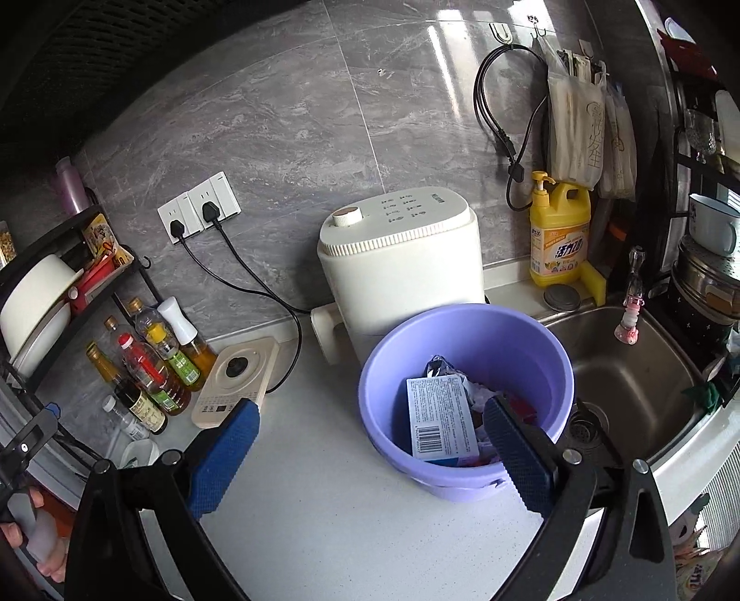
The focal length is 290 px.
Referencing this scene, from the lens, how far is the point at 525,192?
46.1cm

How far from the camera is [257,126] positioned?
37.5cm

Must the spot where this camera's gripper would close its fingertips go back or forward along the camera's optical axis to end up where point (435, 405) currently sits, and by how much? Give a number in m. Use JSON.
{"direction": "forward", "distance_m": 0.151}

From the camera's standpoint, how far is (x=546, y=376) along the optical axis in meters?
0.238

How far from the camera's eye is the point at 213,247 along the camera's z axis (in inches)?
19.58

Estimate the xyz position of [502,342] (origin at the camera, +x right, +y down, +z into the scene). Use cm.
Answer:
(14.9, 2.8, 29.5)

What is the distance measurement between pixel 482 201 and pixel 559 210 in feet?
0.503

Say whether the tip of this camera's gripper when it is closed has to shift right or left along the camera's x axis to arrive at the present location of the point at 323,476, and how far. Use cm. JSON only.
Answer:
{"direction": "left", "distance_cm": 6.7}

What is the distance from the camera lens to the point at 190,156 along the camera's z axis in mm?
384

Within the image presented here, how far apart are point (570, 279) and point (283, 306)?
62.2 centimetres

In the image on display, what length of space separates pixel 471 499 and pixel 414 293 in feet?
0.826

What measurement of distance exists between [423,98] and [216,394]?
0.674 m

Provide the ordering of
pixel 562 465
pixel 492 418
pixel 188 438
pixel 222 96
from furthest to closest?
pixel 188 438
pixel 222 96
pixel 492 418
pixel 562 465

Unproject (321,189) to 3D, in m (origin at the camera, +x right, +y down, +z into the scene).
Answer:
(-0.084, -0.223, 0.457)

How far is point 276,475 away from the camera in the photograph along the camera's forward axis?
1.202 feet

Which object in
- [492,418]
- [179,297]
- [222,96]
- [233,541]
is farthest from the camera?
[179,297]

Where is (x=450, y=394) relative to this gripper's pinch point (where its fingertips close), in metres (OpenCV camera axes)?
(0.085, 0.046, 0.160)

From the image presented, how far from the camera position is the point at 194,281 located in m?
0.536

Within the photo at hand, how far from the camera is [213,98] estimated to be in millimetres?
327

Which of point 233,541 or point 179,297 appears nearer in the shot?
point 233,541

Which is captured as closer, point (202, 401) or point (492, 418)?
point (492, 418)

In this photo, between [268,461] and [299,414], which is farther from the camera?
[299,414]

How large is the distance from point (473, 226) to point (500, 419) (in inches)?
9.96

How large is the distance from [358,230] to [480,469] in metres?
0.268

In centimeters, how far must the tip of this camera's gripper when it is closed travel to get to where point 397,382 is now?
18.5

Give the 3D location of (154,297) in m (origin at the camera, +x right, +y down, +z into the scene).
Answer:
(-0.515, -0.046, 0.535)

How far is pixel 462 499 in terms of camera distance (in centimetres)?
26.5
